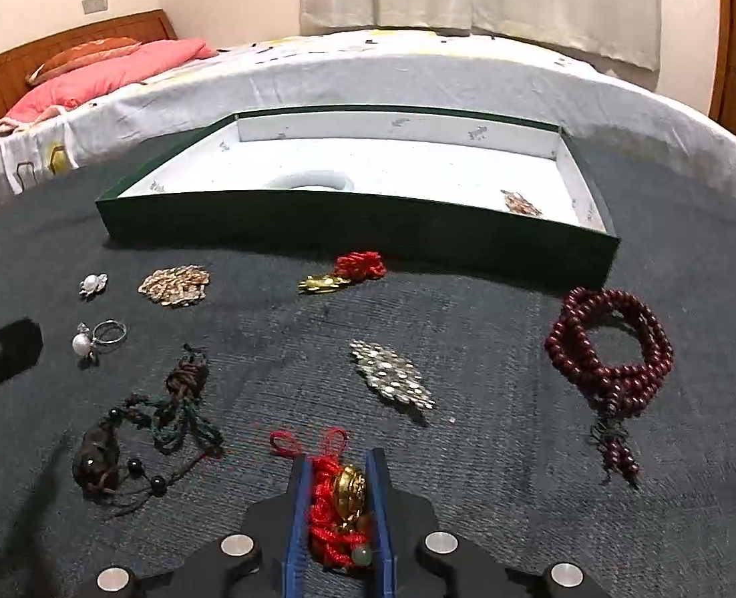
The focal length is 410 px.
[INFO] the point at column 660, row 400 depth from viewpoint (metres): 0.135
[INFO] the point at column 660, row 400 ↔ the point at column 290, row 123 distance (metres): 0.390
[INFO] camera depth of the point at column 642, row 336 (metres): 0.163
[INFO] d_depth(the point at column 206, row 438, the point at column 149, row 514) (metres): 0.023
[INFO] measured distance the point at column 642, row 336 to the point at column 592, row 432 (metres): 0.069
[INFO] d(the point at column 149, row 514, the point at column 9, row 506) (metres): 0.075
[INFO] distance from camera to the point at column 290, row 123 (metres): 0.389
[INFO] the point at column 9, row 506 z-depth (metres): 0.102
